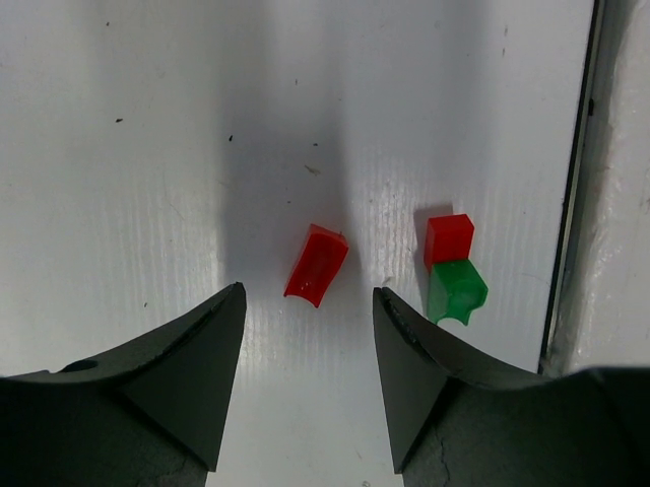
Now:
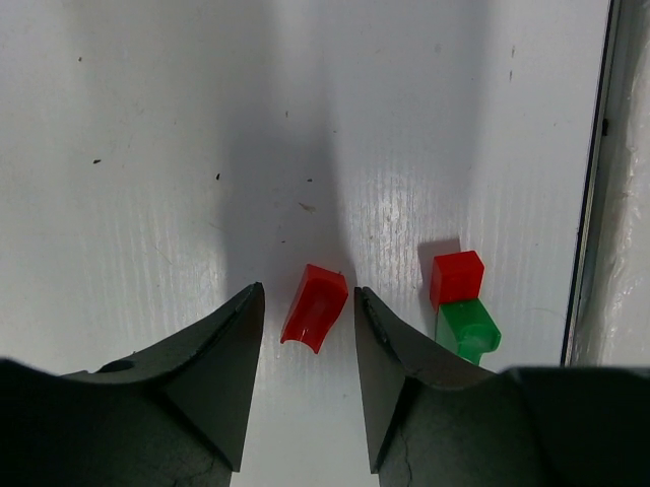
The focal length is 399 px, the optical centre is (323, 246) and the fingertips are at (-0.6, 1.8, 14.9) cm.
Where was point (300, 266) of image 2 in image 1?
[303, 226]
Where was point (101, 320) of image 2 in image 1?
[116, 272]
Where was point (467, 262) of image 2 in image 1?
[459, 224]
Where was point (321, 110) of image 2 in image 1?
[327, 79]
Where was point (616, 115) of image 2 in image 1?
[601, 95]
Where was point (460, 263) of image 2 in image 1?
[452, 225]
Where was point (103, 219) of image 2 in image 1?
[122, 176]
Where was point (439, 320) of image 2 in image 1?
[432, 278]
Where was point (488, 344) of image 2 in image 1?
[475, 299]
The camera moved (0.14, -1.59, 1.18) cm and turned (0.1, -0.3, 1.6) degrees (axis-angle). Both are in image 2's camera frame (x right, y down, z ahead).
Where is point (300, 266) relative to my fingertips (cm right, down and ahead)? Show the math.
Same point in image 1: (303, 226)
Lens distortion: small
Corrected for the turn = (303, 226) rotated by (-0.1, 0.3, -1.6) degrees = (305, 227)
Shift in y = 227 - 266 = -39 px
Pixels from centre = 227 - 246 = -19 px
Depth = (focal length * move down - pixels from centre * move ahead) / shift = (399 * (-1.59) - (-19) * 1.18) / (-39) = (-634.41 - (-22.42)) / (-39) = -611.99 / (-39) = 15.7 cm
Right of the camera = (x - centre x) * depth / focal length = (300 - 323) * 15.7 / 399 = -0.9 cm
Down from the camera = (y - centre y) * depth / focal length = (266 - 246) * 15.7 / 399 = 0.8 cm
From the fingertips = (right, down, depth) - fingertips = (-0.9, 0.8, 15.7) - (-0.6, 1.8, 14.9) = (-0.3, -1.0, 0.8) cm
Between the fingers? maybe
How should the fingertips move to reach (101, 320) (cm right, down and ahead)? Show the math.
Same point in image 1: (116, 272)
Lens distortion: small
Corrected for the turn = (116, 272) rotated by (-0.1, 0.3, -1.6) degrees = (119, 278)
Shift in y = 278 - 320 = -42 px
Pixels from centre = 278 - 246 = 32 px
Depth = (focal length * move down - pixels from centre * move ahead) / shift = (399 * (-1.59) - 32 * 1.18) / (-42) = (-634.41 - 37.76) / (-42) = -672.17 / (-42) = 16.0 cm
Right of the camera = (x - centre x) * depth / focal length = (101 - 323) * 16.0 / 399 = -8.9 cm
Down from the camera = (y - centre y) * depth / focal length = (320 - 246) * 16.0 / 399 = 3.0 cm
From the fingertips = (right, down, depth) - fingertips = (-8.9, 3.0, 16.0) - (-0.6, 1.8, 14.9) = (-8.3, 1.2, 1.1) cm
Between the fingers? no
